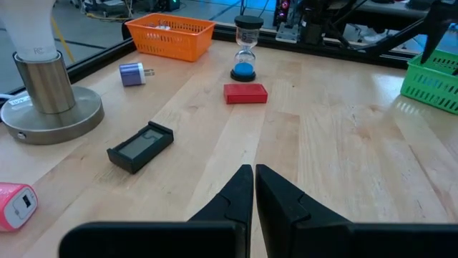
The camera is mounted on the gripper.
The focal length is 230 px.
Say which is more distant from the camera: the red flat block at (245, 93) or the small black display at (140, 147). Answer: The red flat block is farther.
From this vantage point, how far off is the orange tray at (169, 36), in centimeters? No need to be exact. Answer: Depth: 43 cm.
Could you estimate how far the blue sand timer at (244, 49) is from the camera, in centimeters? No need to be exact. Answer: Around 39 cm.
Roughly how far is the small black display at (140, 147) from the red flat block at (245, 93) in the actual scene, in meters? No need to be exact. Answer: Somewhere around 0.17 m.
